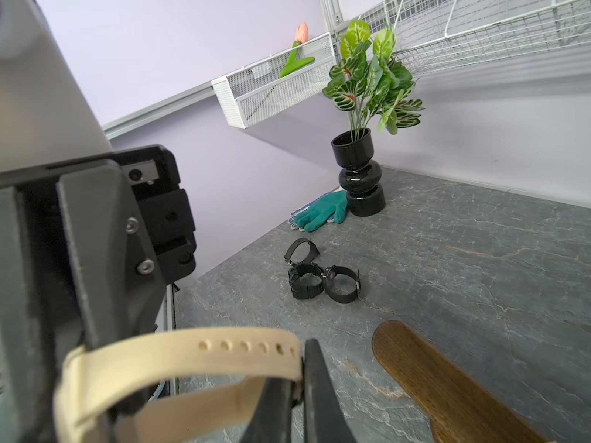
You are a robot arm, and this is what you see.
1. i need the depth for point x=156, y=58
Approximately 543mm.
2. What's the depth to point x=473, y=267?
Approximately 399mm.
3. Compute the depth of point x=287, y=166 in camera coordinates.
Approximately 746mm.
4. how far point x=585, y=387 from point x=287, y=166
Approximately 662mm.
5. I'd like the distance from the camera to point x=313, y=157.
Approximately 779mm.
